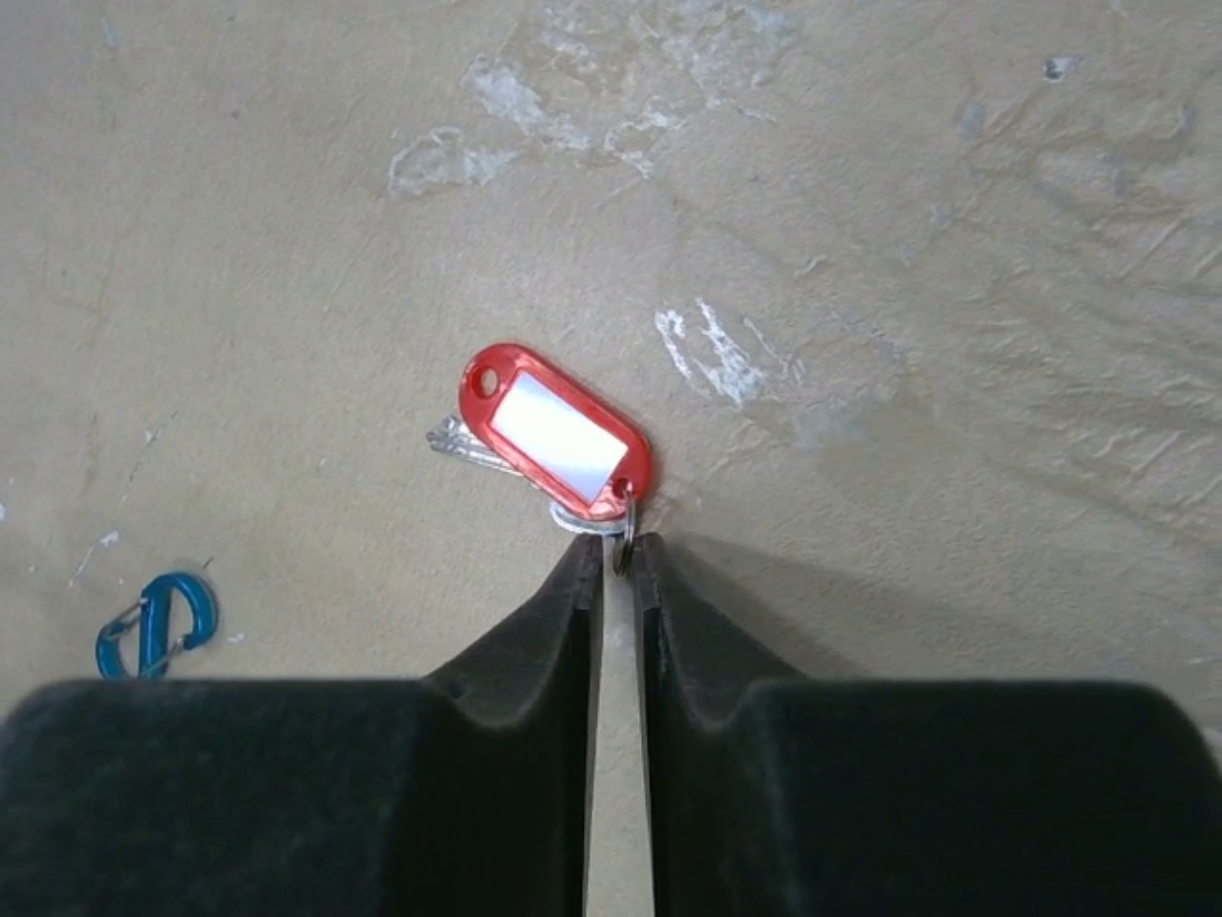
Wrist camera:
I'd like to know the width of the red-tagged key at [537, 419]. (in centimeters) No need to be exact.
2 cm
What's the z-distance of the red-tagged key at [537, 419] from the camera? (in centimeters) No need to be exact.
16 cm
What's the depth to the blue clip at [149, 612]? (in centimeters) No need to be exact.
21 cm
